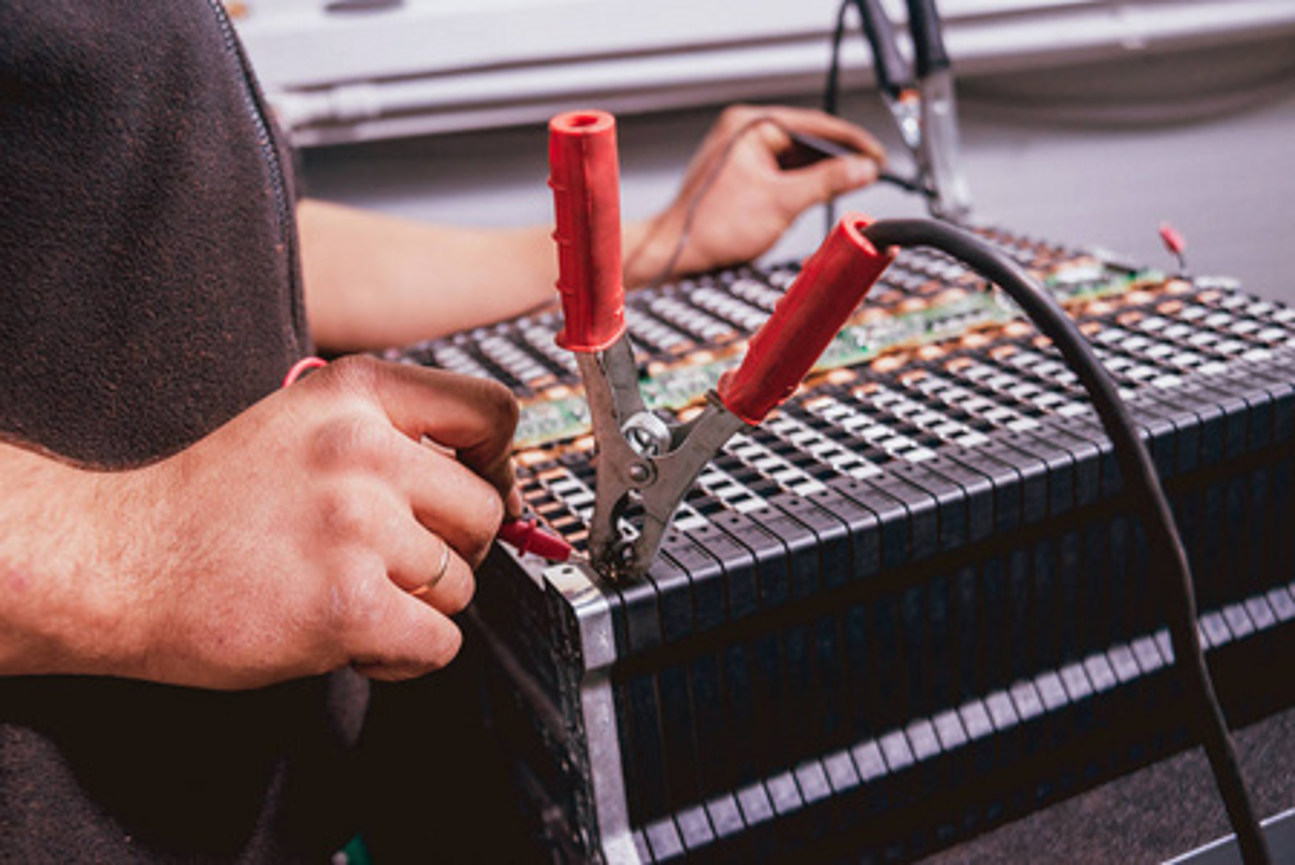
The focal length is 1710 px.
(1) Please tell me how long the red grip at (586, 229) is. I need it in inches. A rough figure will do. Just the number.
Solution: 3
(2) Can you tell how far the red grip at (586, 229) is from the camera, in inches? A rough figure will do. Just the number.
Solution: 22
